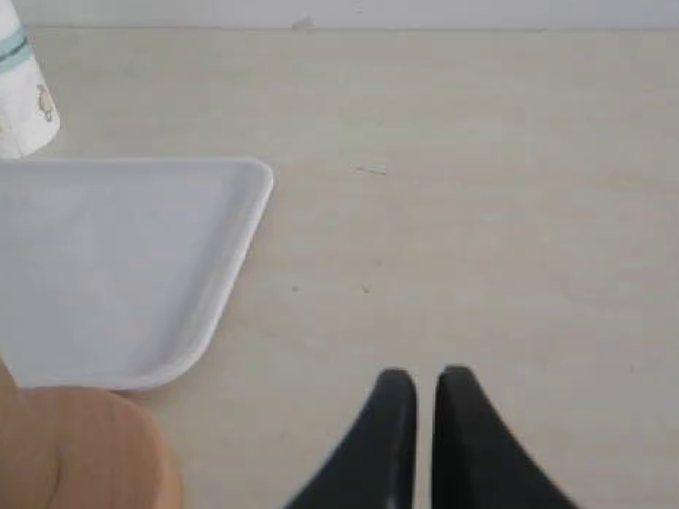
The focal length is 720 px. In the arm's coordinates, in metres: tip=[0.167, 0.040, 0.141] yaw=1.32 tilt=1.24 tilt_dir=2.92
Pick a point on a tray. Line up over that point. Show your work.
Tray: pixel (111, 260)
Spot straight below the gripper: below the image
Offset right in the image ≈ -0.192 m
Offset up in the image ≈ 0.238 m
Image right, in the arm's axes = (cos(yaw), sin(yaw)) = (cos(1.32), sin(1.32)) = (0.248, 0.969)
Image up, in the arm's axes = (-sin(yaw), cos(yaw)) = (-0.969, 0.248)
Move = offset right * image right + offset up * image up = -0.192 * (0.248, 0.969) + 0.238 * (-0.969, 0.248) = (-0.278, -0.127) m
Target = tip + move = (0.167, 0.040) + (-0.278, -0.127) = (-0.111, -0.087) m
Length of the move = sqrt((-0.278)^2 + (-0.127)^2) = 0.306 m
Lined up before moving (within 0.02 m)? 0.306 >= 0.02, so no
